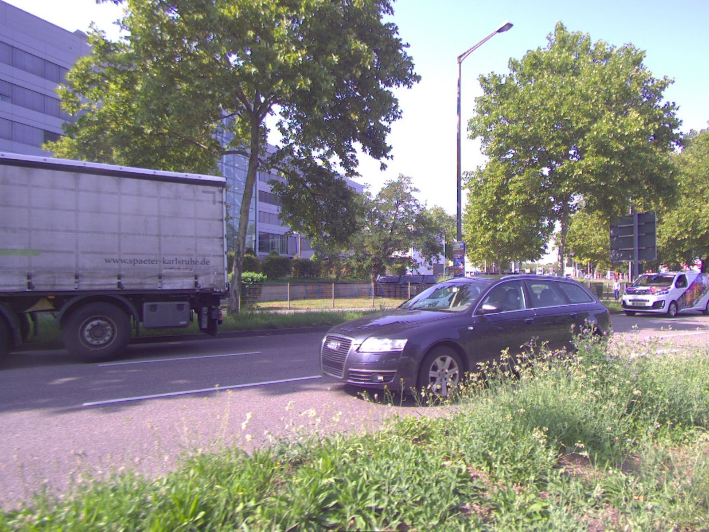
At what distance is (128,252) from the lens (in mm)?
8258

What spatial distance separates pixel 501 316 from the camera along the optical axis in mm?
5597

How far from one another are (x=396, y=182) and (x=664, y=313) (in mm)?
18646

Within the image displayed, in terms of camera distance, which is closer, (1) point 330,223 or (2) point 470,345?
(2) point 470,345

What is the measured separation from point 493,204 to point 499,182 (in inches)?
74.2

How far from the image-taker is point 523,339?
13.0ft

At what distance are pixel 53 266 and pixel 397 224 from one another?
86.6 feet

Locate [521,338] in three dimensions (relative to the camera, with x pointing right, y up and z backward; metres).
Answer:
(1.53, -0.63, -3.94)

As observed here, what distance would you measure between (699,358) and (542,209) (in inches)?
799

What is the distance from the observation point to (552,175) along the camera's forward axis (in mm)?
19029

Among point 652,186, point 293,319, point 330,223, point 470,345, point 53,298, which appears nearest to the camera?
point 470,345

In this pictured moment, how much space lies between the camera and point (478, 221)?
2369cm

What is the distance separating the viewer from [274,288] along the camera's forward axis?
31.6 metres

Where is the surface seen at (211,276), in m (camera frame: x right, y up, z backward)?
(-2.90, -0.21, -8.97)

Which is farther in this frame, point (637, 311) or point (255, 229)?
point (255, 229)

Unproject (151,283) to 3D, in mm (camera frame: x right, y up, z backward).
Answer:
(-3857, -316, -8453)

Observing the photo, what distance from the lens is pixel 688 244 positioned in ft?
113

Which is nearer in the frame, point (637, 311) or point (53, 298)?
point (53, 298)

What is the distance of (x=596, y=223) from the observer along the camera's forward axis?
4187cm

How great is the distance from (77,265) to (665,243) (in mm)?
49703

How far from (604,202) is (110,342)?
23641 mm

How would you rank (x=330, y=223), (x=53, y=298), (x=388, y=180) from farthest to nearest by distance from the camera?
(x=388, y=180)
(x=330, y=223)
(x=53, y=298)

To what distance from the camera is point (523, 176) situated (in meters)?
18.5
